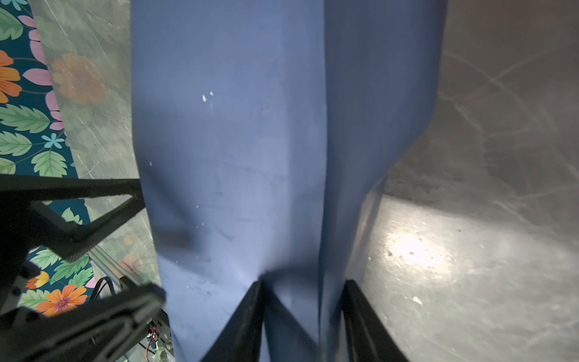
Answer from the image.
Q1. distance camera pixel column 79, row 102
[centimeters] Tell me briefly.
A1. Estimated at 34.6 cm.

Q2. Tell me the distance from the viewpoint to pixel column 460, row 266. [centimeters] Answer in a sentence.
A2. Pixel column 460, row 266 sits about 11.8 cm away.

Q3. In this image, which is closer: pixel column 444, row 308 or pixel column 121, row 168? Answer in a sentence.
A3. The nearer one is pixel column 444, row 308.

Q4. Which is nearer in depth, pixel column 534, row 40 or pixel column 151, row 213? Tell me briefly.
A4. Pixel column 534, row 40, by the look of it.

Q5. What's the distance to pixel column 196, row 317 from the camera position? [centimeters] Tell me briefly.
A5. Roughly 13.3 cm.

